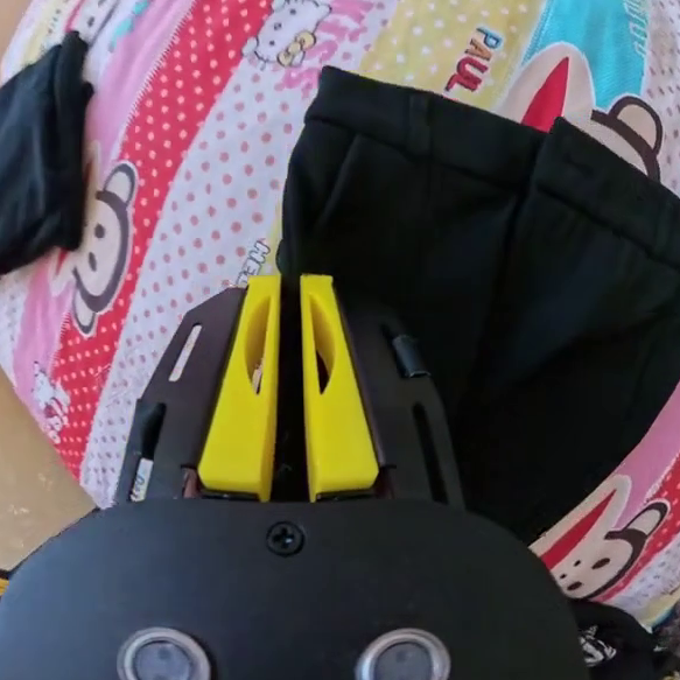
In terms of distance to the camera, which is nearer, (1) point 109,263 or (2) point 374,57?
(2) point 374,57

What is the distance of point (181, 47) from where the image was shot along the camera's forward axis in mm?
227

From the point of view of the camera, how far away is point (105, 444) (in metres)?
0.35

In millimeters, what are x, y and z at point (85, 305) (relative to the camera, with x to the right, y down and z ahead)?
(-313, -33, 324)

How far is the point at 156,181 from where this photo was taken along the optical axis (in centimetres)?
26.7

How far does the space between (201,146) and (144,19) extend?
0.783 ft

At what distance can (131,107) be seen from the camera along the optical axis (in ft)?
0.84

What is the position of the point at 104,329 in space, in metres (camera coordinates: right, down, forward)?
(-0.276, -0.003, 0.321)

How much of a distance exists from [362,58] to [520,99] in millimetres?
133

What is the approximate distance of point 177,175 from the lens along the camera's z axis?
0.855 feet

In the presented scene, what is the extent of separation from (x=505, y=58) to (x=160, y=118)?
0.34 meters

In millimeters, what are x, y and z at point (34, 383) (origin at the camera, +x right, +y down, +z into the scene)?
(-486, 94, 381)

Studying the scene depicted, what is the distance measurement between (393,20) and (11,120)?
0.56m

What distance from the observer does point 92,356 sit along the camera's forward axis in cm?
33.3

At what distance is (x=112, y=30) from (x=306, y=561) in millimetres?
564

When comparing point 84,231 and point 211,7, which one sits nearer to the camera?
point 211,7

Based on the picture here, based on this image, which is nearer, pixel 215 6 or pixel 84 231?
pixel 215 6

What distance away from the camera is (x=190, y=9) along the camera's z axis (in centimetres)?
21.2

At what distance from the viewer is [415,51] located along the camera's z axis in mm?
194

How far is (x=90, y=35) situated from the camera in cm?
23.9

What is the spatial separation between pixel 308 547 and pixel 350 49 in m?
0.31
